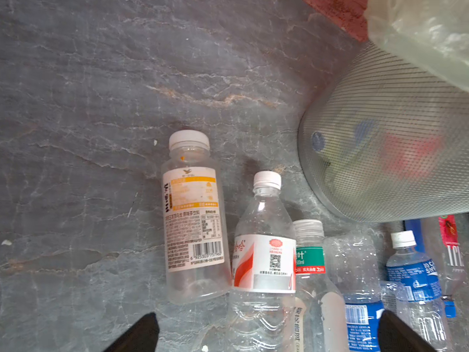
Prompt: If the orange-labelled bottle at pixel [193, 221] shifted slightly left in the frame, would the horizontal distance between the orange-labelled bottle at pixel [193, 221] and the green-banded bottle at pixel [309, 257] shrink?
Response: No

Prompt: Would it be wrong to say the gripper is to the right of the blue-labelled bottle at pixel [412, 275] in the wrist camera image?
Response: Yes

Prompt: Split the photo with one vertical cut so the orange-labelled bottle at pixel [193, 221] and the blue-labelled bottle at pixel [412, 275] land in different parts: is the orange-labelled bottle at pixel [193, 221] in the right or left part?
Response: Left

